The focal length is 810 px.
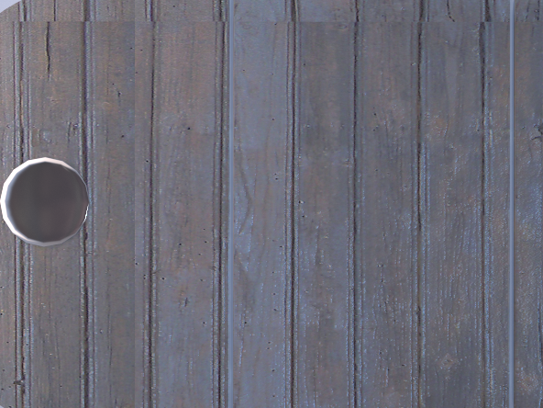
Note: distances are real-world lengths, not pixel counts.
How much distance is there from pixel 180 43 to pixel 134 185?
8.1 inches

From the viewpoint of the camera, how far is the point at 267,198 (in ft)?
3.71

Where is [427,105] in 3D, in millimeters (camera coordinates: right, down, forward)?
(217, -137, 1144)

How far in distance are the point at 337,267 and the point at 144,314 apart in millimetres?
275

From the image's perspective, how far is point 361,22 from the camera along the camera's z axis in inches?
45.0

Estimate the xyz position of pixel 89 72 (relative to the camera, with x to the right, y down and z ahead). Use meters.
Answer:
(-0.25, -0.18, 1.13)

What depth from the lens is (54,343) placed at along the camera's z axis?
3.66ft

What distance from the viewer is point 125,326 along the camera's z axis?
3.67 ft

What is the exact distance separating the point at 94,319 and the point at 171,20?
0.43 m

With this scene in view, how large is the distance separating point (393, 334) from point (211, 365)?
0.26 metres

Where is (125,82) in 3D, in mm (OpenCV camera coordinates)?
(-203, -169, 1127)

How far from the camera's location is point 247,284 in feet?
3.70

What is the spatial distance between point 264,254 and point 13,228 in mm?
350

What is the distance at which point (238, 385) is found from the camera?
3.69 ft

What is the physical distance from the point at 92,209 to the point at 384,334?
0.44 m

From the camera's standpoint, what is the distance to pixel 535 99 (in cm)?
115

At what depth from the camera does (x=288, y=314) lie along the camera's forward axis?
3.70 feet

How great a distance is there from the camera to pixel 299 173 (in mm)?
1135
